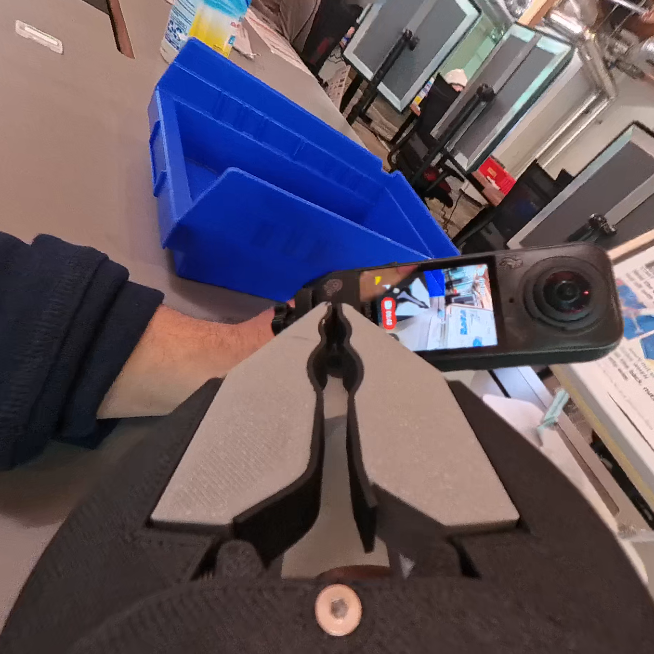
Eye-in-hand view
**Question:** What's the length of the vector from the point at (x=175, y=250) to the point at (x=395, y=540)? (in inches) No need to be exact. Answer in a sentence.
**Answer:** The distance separating the point at (x=175, y=250) and the point at (x=395, y=540) is roughly 10in.

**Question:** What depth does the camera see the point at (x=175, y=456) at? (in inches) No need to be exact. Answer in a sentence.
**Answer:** From the viewpoint of this photo, the point at (x=175, y=456) is 3in away.

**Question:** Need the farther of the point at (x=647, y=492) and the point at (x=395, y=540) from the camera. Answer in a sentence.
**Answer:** Between the point at (x=647, y=492) and the point at (x=395, y=540), the object deeper in the scene is the point at (x=647, y=492).

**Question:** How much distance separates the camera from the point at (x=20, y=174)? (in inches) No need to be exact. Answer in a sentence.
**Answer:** The point at (x=20, y=174) appears at a camera distance of 11in.

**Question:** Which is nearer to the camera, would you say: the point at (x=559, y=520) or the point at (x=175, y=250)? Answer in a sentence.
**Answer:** Out of the point at (x=559, y=520) and the point at (x=175, y=250), closest to the camera is the point at (x=559, y=520).

